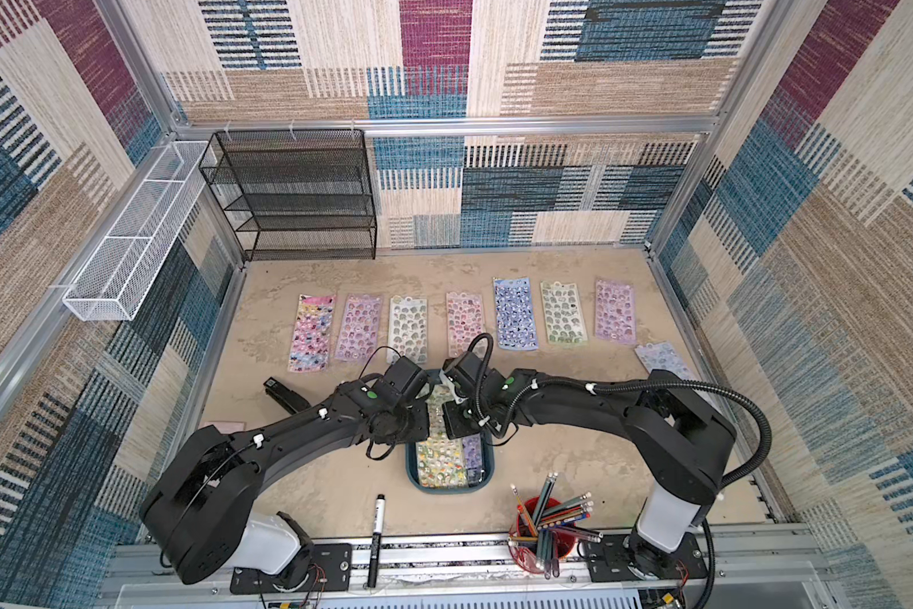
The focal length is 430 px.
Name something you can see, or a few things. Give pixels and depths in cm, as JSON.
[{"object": "white wire mesh basket", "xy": [118, 277], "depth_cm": 72.1}, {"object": "black wire shelf rack", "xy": [286, 194], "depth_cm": 111.8}, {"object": "red pencil cup", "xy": [540, 535], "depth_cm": 71.6}, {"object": "aluminium base rail", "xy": [452, 582], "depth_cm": 74.0}]
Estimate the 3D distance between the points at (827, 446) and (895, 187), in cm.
42.9
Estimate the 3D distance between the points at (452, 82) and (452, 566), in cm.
92.3
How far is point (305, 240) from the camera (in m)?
1.24
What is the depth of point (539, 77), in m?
0.90
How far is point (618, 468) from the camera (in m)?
0.85
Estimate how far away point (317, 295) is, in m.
1.14
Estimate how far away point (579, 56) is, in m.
0.86
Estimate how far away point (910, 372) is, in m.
0.60
